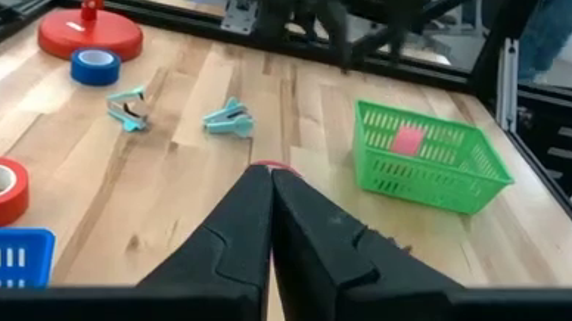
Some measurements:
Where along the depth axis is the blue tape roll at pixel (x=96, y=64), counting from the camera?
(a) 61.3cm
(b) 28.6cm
a
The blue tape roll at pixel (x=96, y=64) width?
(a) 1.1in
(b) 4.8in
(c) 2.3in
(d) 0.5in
c
